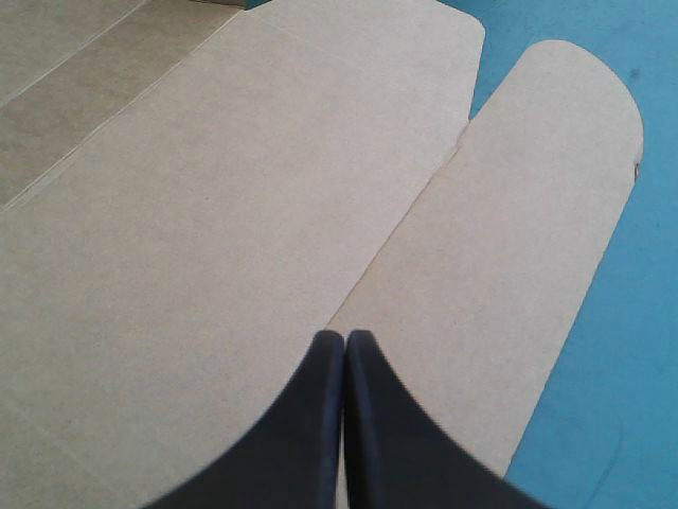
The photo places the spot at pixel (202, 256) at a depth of 0.280m.
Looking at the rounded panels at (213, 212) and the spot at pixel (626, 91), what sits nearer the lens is the rounded panels at (213, 212).
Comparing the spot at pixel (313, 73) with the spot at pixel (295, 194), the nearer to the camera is the spot at pixel (295, 194).
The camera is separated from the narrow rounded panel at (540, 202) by 0.295m.
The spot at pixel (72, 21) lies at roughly 0.398m from the camera.
